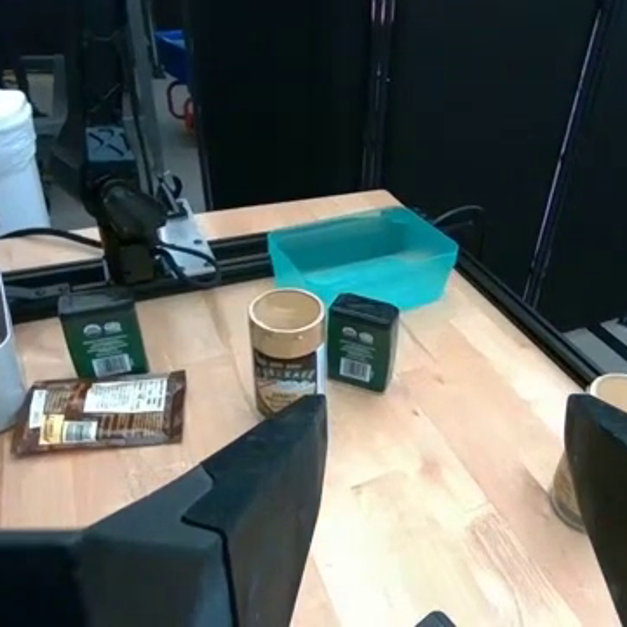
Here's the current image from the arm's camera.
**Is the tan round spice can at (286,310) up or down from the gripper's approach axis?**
down

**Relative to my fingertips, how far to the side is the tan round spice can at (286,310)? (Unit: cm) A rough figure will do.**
left: 9

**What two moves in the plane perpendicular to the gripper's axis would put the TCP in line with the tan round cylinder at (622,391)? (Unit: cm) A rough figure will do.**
right: 15; down: 13

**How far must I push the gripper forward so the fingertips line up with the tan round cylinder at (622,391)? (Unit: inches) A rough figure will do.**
10

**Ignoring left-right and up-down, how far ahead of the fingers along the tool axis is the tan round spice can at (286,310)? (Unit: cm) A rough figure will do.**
31

